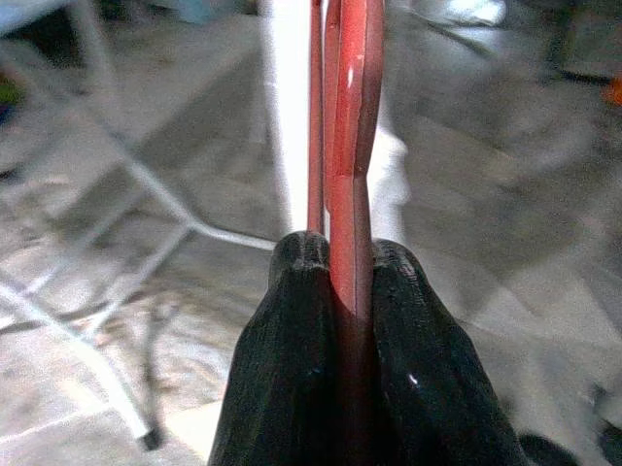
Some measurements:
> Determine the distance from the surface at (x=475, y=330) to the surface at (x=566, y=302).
21.2 centimetres
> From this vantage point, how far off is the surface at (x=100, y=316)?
79.9 centimetres
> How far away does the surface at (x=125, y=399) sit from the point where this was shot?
77.4 centimetres
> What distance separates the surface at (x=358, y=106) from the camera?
7.4 centimetres
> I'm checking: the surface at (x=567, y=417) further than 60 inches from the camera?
No
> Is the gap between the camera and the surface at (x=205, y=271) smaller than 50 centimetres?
No
